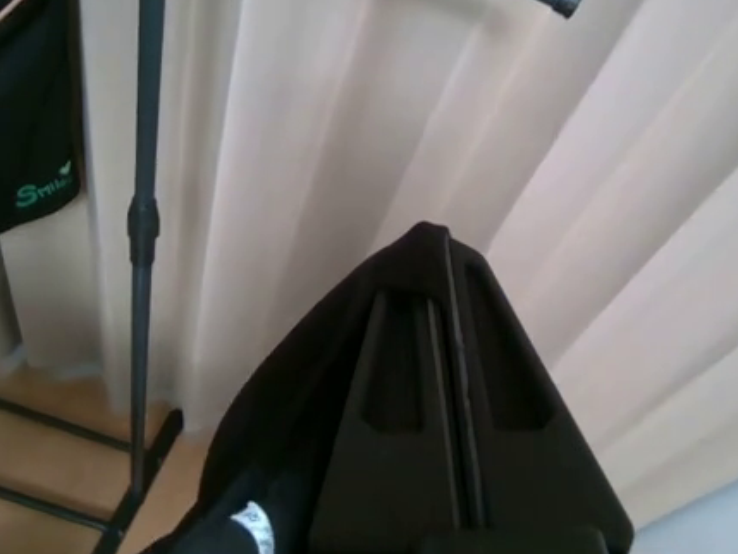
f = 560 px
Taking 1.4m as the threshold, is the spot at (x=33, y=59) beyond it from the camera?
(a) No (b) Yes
a
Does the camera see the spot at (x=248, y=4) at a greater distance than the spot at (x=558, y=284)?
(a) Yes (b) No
b
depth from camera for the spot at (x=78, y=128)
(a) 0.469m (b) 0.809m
b
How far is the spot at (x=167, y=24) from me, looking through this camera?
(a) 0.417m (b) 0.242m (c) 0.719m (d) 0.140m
c
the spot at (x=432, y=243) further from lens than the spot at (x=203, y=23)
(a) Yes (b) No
b
